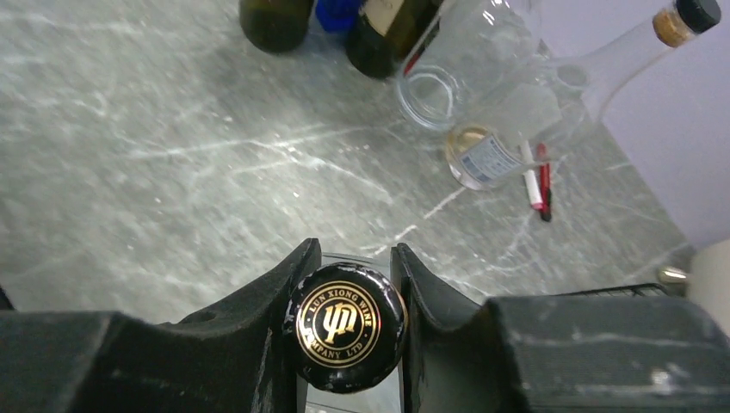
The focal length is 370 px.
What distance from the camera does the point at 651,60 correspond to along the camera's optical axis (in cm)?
26.9

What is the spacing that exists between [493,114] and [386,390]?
0.282 m

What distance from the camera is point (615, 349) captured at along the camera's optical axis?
0.031m

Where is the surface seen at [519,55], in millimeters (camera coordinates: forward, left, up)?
(334, -133, 134)

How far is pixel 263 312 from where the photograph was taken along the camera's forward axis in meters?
0.078

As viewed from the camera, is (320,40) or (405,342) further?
(320,40)

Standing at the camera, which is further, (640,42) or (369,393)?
(369,393)

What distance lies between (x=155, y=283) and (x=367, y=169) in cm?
22.5

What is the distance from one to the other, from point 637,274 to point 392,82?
42.2 cm

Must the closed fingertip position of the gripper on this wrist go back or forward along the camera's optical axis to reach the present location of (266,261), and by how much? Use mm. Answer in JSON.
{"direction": "forward", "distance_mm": 191}

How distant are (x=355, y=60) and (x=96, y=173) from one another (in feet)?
0.922

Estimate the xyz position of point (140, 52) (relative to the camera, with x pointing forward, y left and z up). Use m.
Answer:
(0.355, 0.222, 0.147)

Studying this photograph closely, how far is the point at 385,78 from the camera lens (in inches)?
17.74

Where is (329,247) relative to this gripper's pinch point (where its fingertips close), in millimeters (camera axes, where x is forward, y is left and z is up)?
(216, 36, -23)

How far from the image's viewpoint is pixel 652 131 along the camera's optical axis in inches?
21.16

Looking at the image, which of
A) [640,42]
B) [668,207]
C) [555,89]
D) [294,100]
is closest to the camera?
[640,42]

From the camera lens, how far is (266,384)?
74 mm

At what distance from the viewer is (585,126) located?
322 millimetres

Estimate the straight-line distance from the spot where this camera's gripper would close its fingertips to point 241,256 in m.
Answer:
0.217

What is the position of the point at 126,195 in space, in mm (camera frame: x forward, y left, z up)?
(315, 208, 8)

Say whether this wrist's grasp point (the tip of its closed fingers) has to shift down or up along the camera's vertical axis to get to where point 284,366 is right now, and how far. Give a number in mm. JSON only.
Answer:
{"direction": "down", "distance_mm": 20}

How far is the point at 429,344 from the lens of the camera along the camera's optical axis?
59 mm

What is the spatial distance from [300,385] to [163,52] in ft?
1.224

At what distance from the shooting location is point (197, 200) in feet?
1.098

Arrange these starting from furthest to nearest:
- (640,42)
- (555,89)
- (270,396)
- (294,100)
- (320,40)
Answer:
(320,40) → (294,100) → (555,89) → (640,42) → (270,396)

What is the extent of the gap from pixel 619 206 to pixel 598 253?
0.312ft

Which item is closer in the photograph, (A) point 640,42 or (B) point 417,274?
(B) point 417,274
